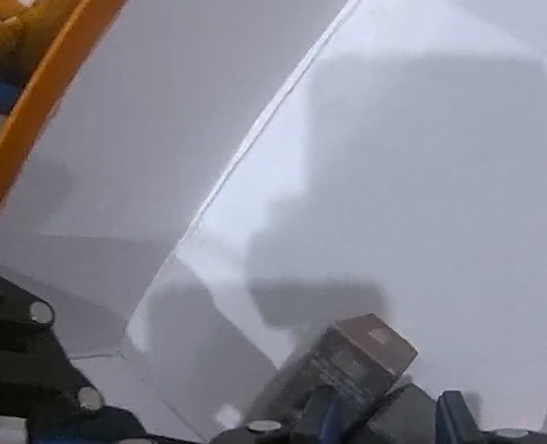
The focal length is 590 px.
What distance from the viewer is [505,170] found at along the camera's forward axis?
7.80 inches

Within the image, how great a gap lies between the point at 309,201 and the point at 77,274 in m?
0.09

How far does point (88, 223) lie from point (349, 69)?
0.12 m

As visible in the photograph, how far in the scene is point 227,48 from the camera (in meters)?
0.20

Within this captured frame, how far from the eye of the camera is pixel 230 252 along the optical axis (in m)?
0.24

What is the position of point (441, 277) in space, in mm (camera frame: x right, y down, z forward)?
(59, 19, 202)

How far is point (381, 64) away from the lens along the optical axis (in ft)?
0.74

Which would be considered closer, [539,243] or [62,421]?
[62,421]

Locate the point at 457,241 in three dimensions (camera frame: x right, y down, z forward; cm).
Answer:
(6.4, 0.7, 20.2)

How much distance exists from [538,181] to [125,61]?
5.59 inches

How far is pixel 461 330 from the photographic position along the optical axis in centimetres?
19.6

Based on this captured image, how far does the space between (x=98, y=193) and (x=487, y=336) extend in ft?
0.46

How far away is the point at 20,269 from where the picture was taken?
183 millimetres

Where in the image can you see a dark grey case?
(401, 421)

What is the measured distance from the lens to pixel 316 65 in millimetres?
237

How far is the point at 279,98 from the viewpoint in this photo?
0.24 m

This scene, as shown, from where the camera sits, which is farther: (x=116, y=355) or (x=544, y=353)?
(x=116, y=355)
